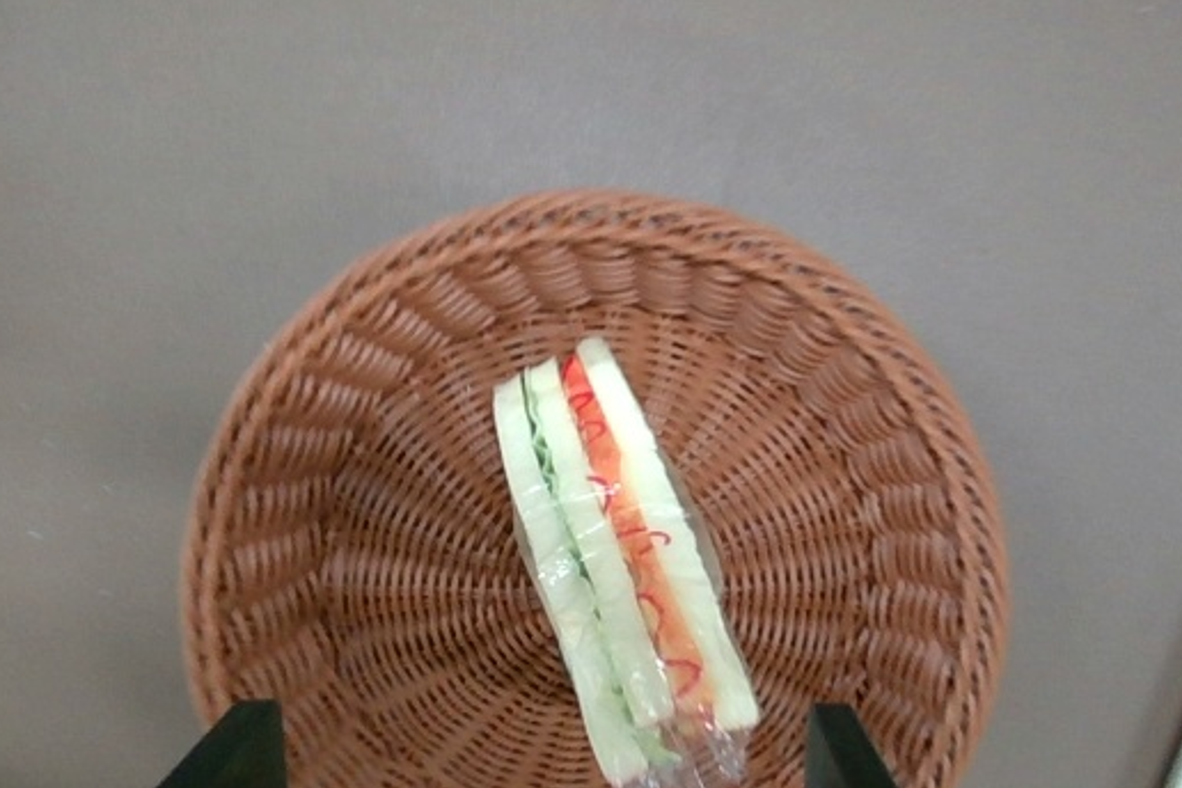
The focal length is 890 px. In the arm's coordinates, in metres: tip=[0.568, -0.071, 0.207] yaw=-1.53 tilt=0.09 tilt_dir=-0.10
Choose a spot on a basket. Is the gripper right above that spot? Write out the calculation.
Basket: at (335, 557)
Where the gripper would land: (571, 579)
Error right in the picture: about -0.100 m
Error up in the picture: about -0.012 m (measured parallel to the ground, though from here the point appears above the landing spot)
Picture right, in the arm's axes = (cos(yaw), sin(yaw)) = (cos(-1.53), sin(-1.53)) = (0.041, -0.999)
Picture up, in the arm's axes = (-sin(yaw), cos(yaw)) = (0.999, 0.041)
Move = error right * picture right + error up * picture up = -0.100 * (0.041, -0.999) + (-0.012) * (0.999, 0.041) = (-0.016, 0.099) m
Target = tip + move = (0.568, -0.071) + (-0.016, 0.099) = (0.552, 0.028) m
Distance to move = sqrt((-0.016)^2 + 0.099^2) = 0.100 m
Lined up (within 0.02 m)? 0.100 >= 0.02, so no
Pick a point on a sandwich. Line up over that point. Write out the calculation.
Sandwich: at (619, 557)
Where the gripper would land: (571, 579)
Error right in the picture: about 0.014 m
Error up in the picture: about 0.006 m
Picture right, in the arm's axes = (cos(yaw), sin(yaw)) = (cos(-1.53), sin(-1.53)) = (0.041, -0.999)
Picture up, in the arm's axes = (-sin(yaw), cos(yaw)) = (0.999, 0.041)
Move = error right * picture right + error up * picture up = 0.014 * (0.041, -0.999) + 0.006 * (0.999, 0.041) = (0.007, -0.014) m
Target = tip + move = (0.568, -0.071) + (0.007, -0.014) = (0.575, -0.085) m
Distance to move = sqrt(0.007^2 + (-0.014)^2) = 0.016 m
Lined up before the move (within 0.02 m)? 0.016 < 0.02, so yes
